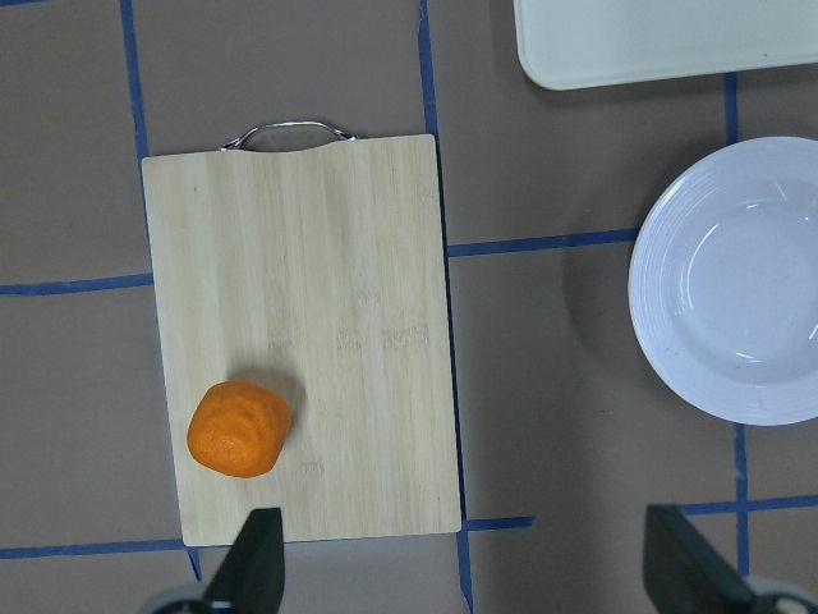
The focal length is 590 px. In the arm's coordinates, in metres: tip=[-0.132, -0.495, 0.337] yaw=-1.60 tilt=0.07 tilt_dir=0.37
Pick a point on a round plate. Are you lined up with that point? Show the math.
Round plate: at (722, 288)
Where the gripper would land: (441, 357)
Gap right in the image ≈ 0.233 m
Gap up in the image ≈ 0.054 m
Image right, in the arm's axes = (cos(yaw), sin(yaw)) = (cos(-1.60), sin(-1.60)) = (-0.029, -1.000)
Image up, in the arm's axes = (-sin(yaw), cos(yaw)) = (1.000, -0.029)
Move = gap right * image right + gap up * image up = 0.233 * (-0.029, -1.000) + 0.054 * (1.000, -0.029) = (0.047, -0.235) m
Goal = tip + move = (-0.132, -0.495) + (0.047, -0.235) = (-0.085, -0.730) m
Length of the move = sqrt(0.047^2 + (-0.235)^2) = 0.240 m
Lined up (within 0.02 m)? 0.240 >= 0.02, so no
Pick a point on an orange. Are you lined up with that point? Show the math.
Orange: at (239, 422)
Where the gripper would land: (441, 357)
Gap right in the image ≈ -0.148 m
Gap up in the image ≈ -0.036 m
Image right, in the arm's axes = (cos(yaw), sin(yaw)) = (cos(-1.60), sin(-1.60)) = (-0.029, -1.000)
Image up, in the arm's axes = (-sin(yaw), cos(yaw)) = (1.000, -0.029)
Move = gap right * image right + gap up * image up = -0.148 * (-0.029, -1.000) + (-0.036) * (1.000, -0.029) = (-0.032, 0.149) m
Goal = tip + move = (-0.132, -0.495) + (-0.032, 0.149) = (-0.164, -0.346) m
Length of the move = sqrt((-0.032)^2 + 0.149^2) = 0.152 m
Lined up (within 0.02 m)? 0.152 >= 0.02, so no
